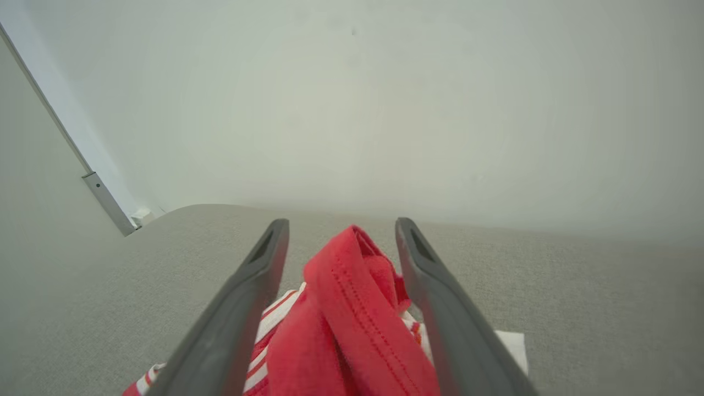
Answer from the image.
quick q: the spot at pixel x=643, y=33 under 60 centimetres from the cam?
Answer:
yes
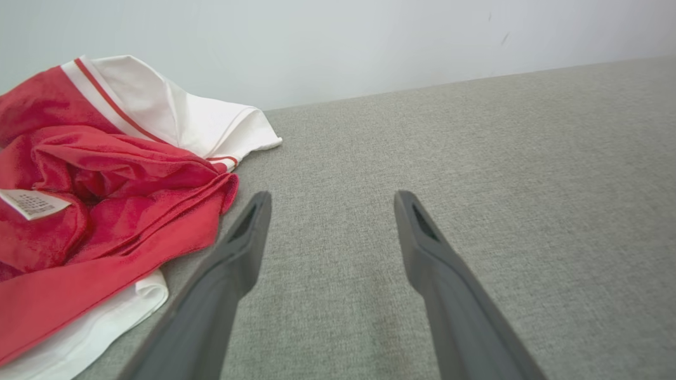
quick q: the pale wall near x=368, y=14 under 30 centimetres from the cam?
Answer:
no
